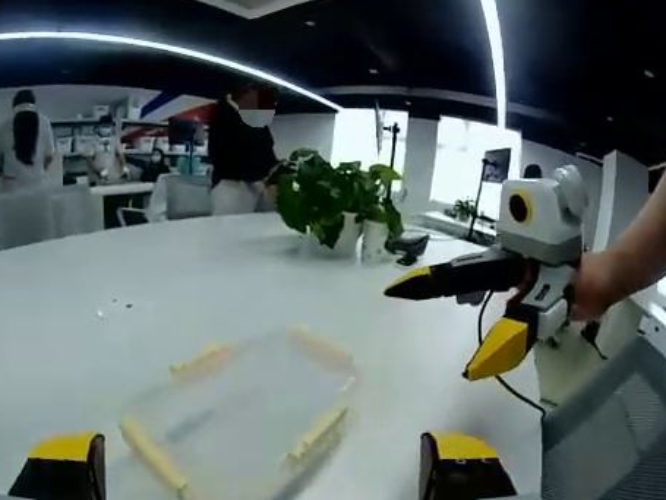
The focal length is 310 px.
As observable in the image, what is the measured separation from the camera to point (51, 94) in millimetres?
3079

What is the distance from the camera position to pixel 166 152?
4.239 m

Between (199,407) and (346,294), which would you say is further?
(346,294)

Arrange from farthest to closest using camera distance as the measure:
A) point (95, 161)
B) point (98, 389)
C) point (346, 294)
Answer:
point (95, 161)
point (346, 294)
point (98, 389)

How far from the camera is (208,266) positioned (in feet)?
2.073

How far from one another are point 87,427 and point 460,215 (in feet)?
15.240

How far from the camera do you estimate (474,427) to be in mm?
280

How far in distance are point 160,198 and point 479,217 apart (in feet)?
11.642

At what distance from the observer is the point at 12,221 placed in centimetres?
73.0

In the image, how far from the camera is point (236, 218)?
1.255 meters

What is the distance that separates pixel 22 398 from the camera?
15.9cm

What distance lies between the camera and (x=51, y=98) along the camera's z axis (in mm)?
3106

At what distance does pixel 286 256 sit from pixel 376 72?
513.3 centimetres

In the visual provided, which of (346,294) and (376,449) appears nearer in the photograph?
(376,449)

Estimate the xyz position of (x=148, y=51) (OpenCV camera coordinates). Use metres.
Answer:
(-2.582, -3.227, 3.438)

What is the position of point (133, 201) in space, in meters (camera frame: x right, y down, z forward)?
(-2.061, -0.589, 2.771)

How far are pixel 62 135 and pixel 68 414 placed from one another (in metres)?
5.739

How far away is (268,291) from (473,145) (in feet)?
19.655

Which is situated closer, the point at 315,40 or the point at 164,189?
the point at 164,189

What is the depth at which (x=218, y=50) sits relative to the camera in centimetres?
392.5

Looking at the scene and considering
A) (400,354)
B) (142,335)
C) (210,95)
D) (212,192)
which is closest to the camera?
(142,335)

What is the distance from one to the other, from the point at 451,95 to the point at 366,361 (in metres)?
5.898

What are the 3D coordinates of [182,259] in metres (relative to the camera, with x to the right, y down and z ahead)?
(-0.344, 0.016, 0.654)
